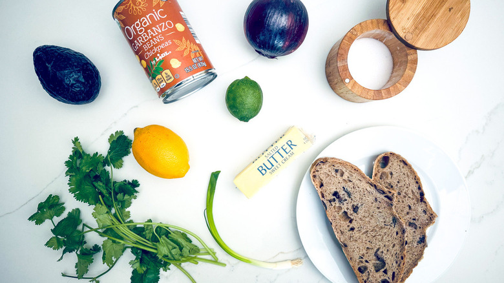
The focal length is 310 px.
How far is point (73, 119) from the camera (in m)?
0.47
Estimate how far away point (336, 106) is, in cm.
46.8
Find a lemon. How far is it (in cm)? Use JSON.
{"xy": [160, 152], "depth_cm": 39.2}
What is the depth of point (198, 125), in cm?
46.7
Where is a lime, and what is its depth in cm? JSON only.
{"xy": [243, 99], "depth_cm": 39.7}
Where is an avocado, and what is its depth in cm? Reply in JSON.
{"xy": [66, 74], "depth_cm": 40.0}
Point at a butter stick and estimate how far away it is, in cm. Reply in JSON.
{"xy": [273, 161], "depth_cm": 43.3}
